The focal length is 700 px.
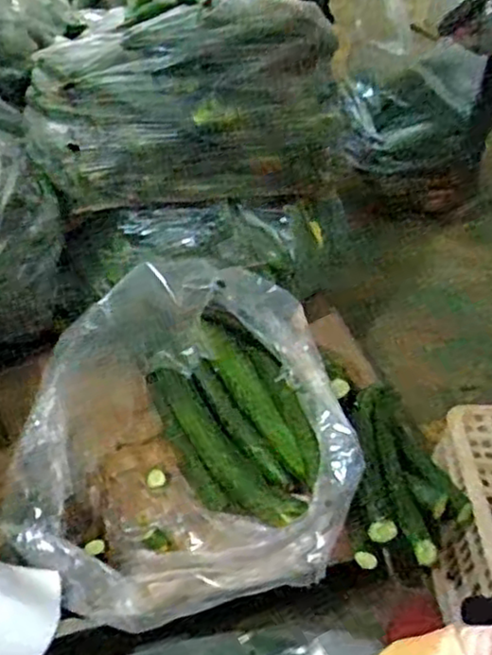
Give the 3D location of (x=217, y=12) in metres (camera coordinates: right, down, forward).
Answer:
(-0.038, -0.407, 0.927)

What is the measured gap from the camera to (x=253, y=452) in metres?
0.951

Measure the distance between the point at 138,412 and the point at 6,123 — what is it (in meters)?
0.464

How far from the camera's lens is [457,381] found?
64.66 inches

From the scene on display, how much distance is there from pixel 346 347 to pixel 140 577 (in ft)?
1.767

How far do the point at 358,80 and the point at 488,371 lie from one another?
2.351 feet

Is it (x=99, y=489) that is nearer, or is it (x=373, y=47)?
(x=99, y=489)

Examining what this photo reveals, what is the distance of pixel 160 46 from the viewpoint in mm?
918

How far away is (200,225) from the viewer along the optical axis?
102.8cm

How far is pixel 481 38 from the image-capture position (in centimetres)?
136.4

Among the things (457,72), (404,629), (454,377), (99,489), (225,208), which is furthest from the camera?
(454,377)

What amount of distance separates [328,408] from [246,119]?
0.445 meters

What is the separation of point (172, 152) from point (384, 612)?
0.670 meters

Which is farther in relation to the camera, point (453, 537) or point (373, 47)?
point (373, 47)

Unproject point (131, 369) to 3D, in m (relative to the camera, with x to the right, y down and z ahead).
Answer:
(-0.168, 0.062, 1.014)

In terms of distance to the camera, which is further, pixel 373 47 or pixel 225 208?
pixel 373 47

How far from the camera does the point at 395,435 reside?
93.0 cm

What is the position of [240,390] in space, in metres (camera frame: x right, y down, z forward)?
(-0.008, 0.091, 0.990)

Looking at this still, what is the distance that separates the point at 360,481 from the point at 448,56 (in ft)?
3.369

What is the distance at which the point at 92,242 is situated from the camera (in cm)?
103.7

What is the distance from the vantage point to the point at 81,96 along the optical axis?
949 millimetres

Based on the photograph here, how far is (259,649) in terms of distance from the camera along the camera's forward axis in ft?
2.533

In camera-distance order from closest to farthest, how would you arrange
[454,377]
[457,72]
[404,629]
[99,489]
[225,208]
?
1. [404,629]
2. [99,489]
3. [225,208]
4. [457,72]
5. [454,377]
